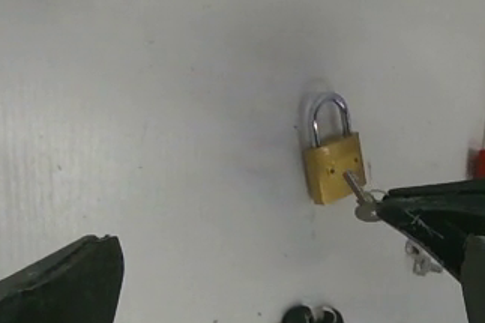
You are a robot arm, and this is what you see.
To centre the brass padlock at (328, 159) in view, should the wrist camera pan left or right?
Answer:
right
When the brass padlock is dragged toward the photo's centre, which side of it trails, right or left?
Answer:
right
